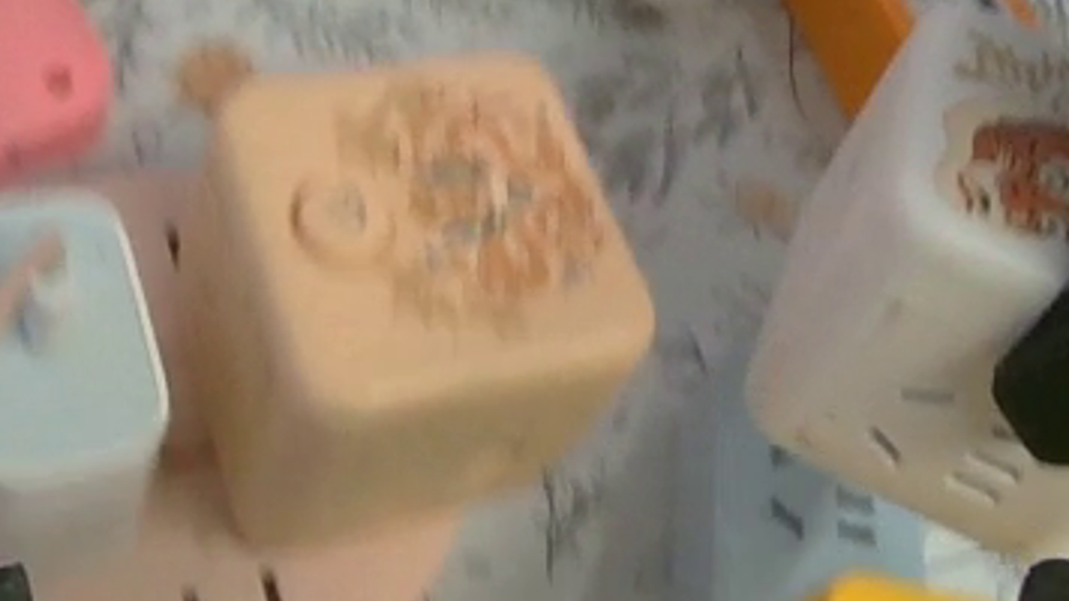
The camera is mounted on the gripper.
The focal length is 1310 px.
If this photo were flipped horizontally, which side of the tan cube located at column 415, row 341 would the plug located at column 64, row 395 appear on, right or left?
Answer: right
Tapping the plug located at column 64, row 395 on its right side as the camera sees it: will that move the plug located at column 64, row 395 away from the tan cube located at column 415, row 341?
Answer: yes
